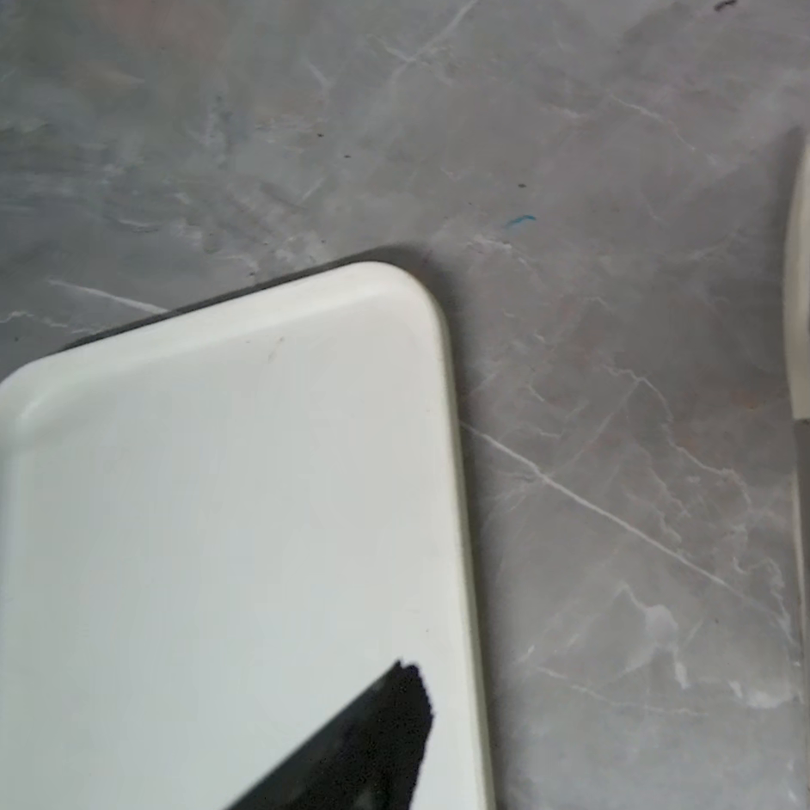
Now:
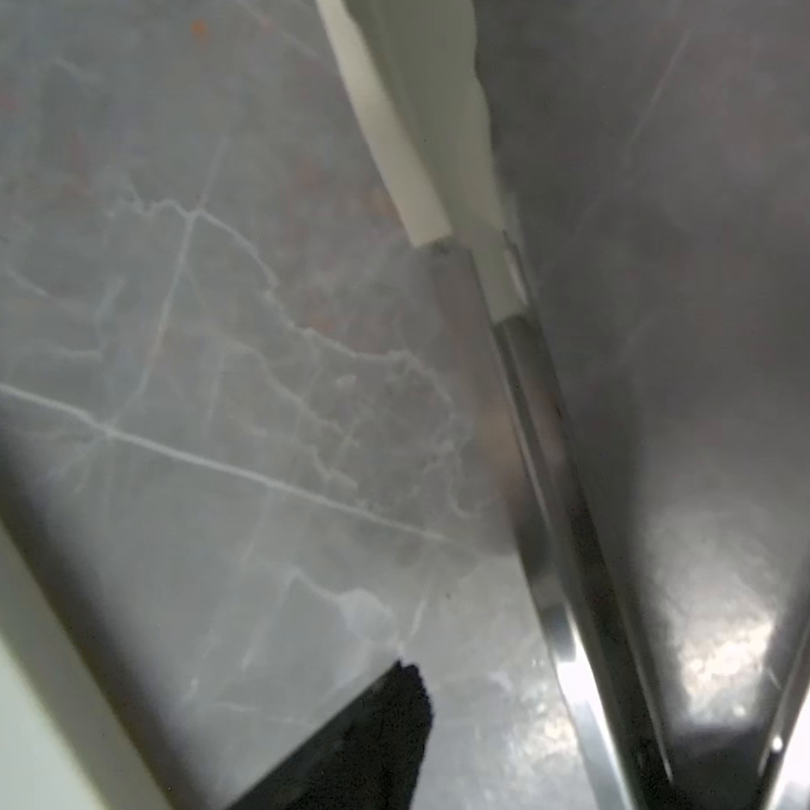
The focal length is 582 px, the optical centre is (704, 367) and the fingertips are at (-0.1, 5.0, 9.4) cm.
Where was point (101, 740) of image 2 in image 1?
[479, 668]
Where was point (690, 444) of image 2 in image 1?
out of view
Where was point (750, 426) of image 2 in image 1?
out of view
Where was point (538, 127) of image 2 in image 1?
out of view
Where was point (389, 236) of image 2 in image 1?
[740, 411]
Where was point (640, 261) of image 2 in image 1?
out of view
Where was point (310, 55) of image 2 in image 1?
[724, 323]
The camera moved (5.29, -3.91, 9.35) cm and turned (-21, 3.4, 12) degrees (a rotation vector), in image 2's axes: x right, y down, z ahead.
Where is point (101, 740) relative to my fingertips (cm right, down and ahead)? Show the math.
Match in image 1: (479, 668)
Lens distortion: small
Without the rotation = (479, 668) rotated by (21, -3.4, -12) degrees = (508, 474)
Parallax in x = 508 - 101 = 407 px
Pixels from centre = 508 - 704 = -196 px
Depth = (focal length * move right - pixels from centre * move ahead) / parallax = (582 * 5.29 - (-196) * 9.35) / 407 = (3078.78 - (-1832.6)) / 407 = 4911.38 / 407 = 12.1 cm
Right of the camera ~ -12.7 cm
Down from the camera ~ 7.3 cm
From the fingertips = (right, down, depth) - fingertips = (-12.7, 7.3, 12.1) - (-0.1, 5.0, 9.4) = (-12.6, 2.3, 2.7) cm
Would the fingertips close on that exact spot? no
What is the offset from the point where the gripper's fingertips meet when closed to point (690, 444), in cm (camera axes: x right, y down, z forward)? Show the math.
Match in image 1: out of view, so can't triangulate
Depth ~ 10.6 cm
Right of the camera = (x - centre x) * depth / focal length = (690 - 704) * 10.6 / 582 = -0.3 cm
Down from the camera = (y - centre y) * depth / focal length = (444 - 367) * 10.6 / 582 = 1.4 cm
From the fingertips = (right, down, depth) - fingertips = (-0.3, 1.4, 10.6) - (-0.1, 5.0, 9.4) = (-0.2, -3.6, 1.2) cm
Would the fingertips close on that exact spot? no
